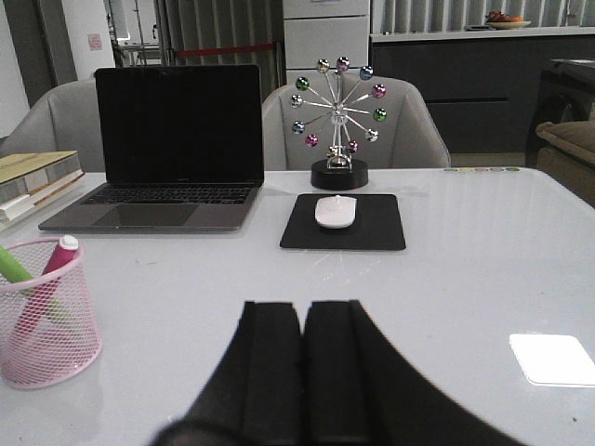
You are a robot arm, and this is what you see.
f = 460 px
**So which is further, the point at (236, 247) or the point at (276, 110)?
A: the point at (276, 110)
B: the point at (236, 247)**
A

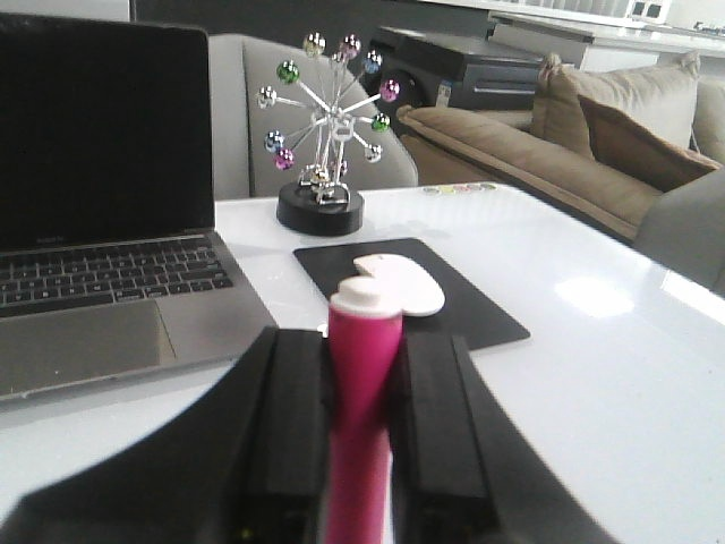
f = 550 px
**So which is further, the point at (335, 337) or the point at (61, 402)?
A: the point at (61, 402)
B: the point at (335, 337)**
A

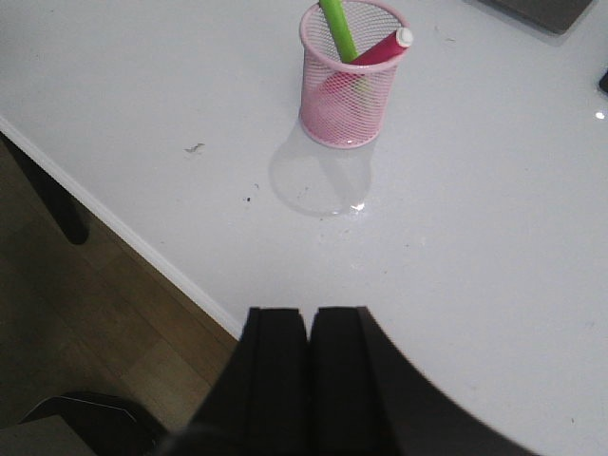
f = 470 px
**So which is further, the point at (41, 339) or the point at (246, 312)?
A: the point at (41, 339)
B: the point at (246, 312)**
A

